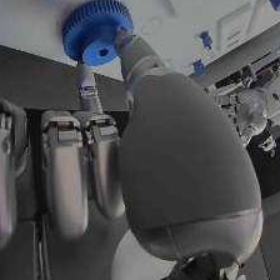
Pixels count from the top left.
Input: What margin of depth does the spot at pixel (193, 43) have over the spot at pixel (59, 38)? I need it in centimeters. Digits only.
Output: 10.6
Input: How far into the scene is the gear @ (96, 32), counting from the camera? I need it in centimeters. Digits only.
Output: 10.5
Input: The spot at pixel (109, 3) and the spot at pixel (26, 60): how much farther off is the second one? I need it in centimeters. Digits only.
Output: 3.3
Input: Where along the depth axis is the spot at pixel (153, 23), counting from the camera? I need it in centimeters. Digits only.
Output: 14.5
Input: I need the actual distance from the spot at pixel (20, 70) to the gear @ (96, 32), not the on-screen one. I need it in centimeters. Digits only.
Output: 9.9
Input: Would the spot at pixel (20, 70) be more than 32 cm from the camera in this shot? Return a boolean.
Output: False
